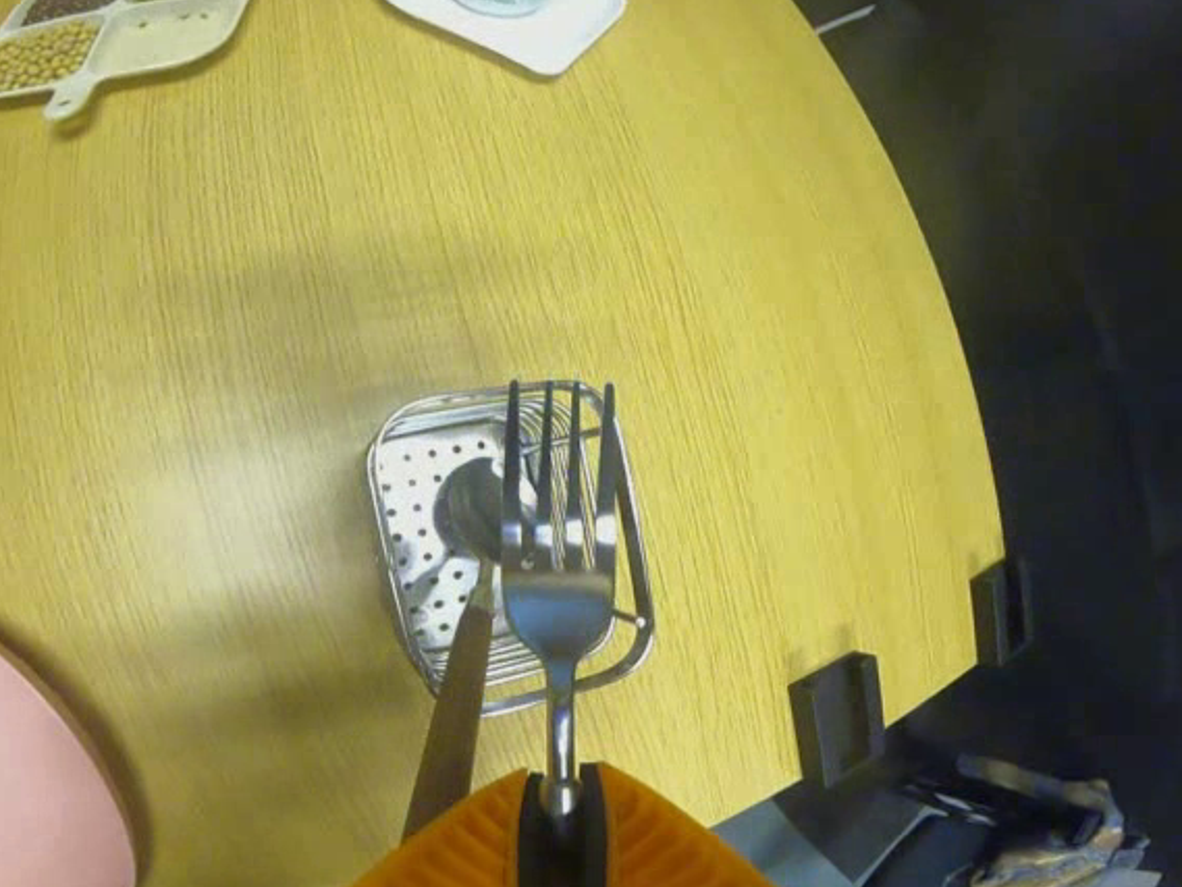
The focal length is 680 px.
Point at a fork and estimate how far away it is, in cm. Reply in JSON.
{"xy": [566, 603], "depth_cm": 14.5}
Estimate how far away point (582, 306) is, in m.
0.321
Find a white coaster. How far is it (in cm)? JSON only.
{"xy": [557, 32], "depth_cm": 31.1}
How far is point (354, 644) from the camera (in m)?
0.277
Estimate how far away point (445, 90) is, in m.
0.295
